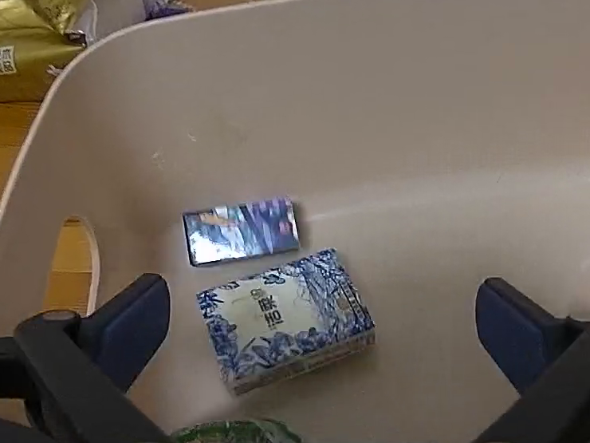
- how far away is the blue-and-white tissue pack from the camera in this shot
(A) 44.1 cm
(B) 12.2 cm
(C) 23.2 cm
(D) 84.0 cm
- C
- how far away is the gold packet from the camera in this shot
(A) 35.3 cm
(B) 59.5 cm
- A
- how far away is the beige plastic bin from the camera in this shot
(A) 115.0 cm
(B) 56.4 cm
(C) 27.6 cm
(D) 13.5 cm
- C
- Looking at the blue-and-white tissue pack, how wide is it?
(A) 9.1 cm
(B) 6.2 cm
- B
